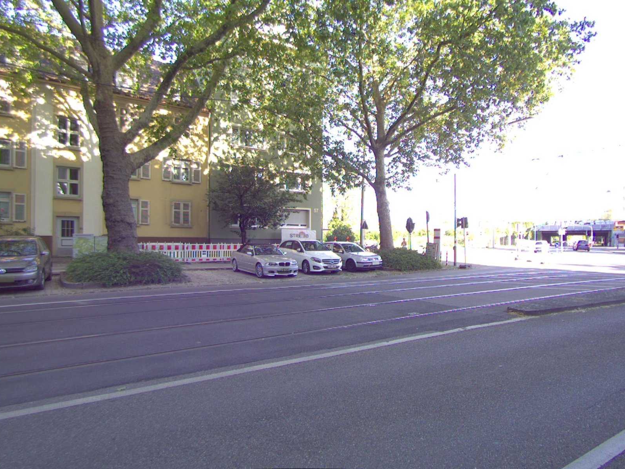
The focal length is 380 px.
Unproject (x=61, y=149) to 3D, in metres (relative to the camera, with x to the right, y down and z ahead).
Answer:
(-14.98, -4.90, 22.72)

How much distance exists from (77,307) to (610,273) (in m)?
19.6

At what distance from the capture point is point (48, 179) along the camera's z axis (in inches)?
877

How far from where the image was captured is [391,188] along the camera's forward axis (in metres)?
26.6

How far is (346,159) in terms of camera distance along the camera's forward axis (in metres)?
20.3

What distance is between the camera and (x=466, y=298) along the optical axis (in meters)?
9.31

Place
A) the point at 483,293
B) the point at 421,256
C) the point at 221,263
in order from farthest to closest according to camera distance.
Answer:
the point at 421,256 > the point at 221,263 > the point at 483,293

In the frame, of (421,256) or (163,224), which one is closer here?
(421,256)

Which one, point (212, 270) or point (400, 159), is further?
point (400, 159)

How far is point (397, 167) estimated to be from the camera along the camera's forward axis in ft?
85.4

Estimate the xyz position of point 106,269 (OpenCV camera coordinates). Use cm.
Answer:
(-676, 111, 1244)

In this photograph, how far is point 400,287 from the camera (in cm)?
1139

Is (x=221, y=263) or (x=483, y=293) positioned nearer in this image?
(x=483, y=293)

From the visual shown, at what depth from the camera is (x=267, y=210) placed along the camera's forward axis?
2530cm

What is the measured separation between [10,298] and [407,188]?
72.4 ft

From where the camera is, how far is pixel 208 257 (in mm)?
21453

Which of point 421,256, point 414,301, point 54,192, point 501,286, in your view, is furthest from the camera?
point 54,192

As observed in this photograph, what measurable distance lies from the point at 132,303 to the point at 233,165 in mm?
18099

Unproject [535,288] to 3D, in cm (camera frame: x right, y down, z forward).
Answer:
(647, 151, 1129)

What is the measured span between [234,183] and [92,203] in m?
8.81

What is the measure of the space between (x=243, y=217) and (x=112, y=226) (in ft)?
40.7

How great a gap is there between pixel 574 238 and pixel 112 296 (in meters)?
73.8

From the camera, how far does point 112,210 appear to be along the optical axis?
45.3 ft
